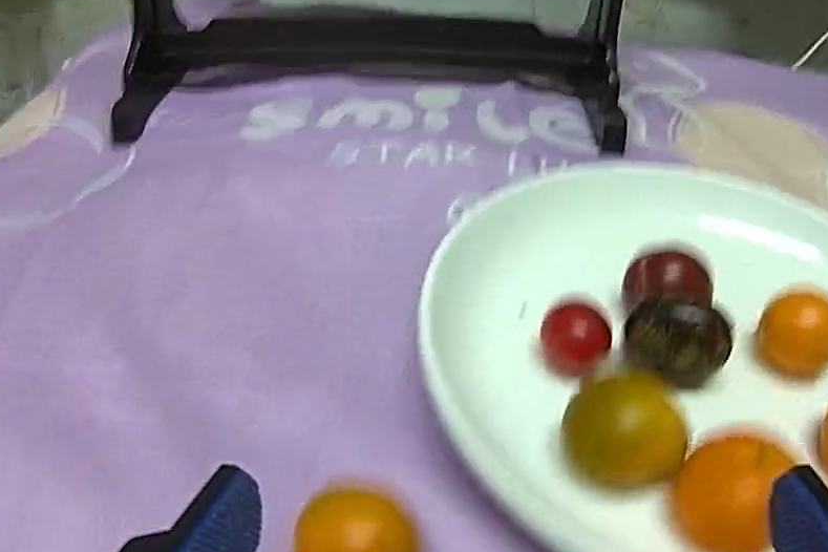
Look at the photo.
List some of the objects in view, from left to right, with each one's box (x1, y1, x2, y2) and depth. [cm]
red tomato: [539, 300, 612, 378]; 24.3 cm
dark purple fruit: [622, 297, 734, 389]; 23.3 cm
red tomato: [622, 250, 714, 312]; 25.9 cm

